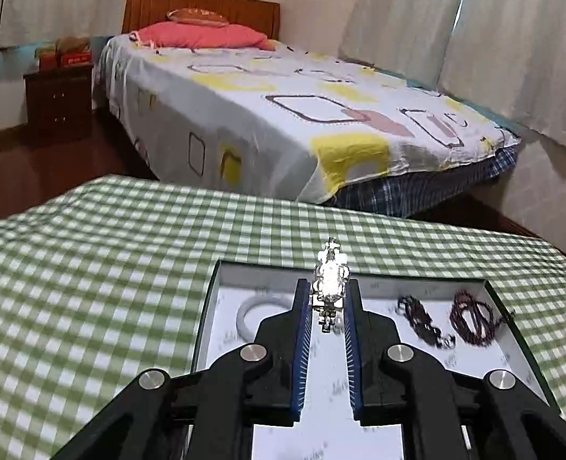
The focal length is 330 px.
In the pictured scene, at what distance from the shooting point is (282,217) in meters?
0.521

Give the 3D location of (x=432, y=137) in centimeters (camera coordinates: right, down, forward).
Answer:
(46.2, -28.8, 92.4)

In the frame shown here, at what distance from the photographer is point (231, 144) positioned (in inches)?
28.46

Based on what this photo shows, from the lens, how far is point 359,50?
75.83 inches

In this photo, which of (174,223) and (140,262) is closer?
(140,262)

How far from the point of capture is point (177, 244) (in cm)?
42.2

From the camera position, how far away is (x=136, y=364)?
0.261 m

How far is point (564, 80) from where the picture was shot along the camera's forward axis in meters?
1.030

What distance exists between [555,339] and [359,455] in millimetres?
330

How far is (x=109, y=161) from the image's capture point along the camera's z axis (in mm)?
1617

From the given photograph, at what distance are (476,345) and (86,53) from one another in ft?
7.437

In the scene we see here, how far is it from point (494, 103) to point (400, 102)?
67.6 centimetres

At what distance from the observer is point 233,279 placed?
0.353 metres

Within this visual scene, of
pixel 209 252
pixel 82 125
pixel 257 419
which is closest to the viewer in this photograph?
pixel 257 419

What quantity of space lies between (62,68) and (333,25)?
1.938 metres

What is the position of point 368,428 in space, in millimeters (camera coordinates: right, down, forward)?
(66, 171, 237)

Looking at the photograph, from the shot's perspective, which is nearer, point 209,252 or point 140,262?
point 140,262
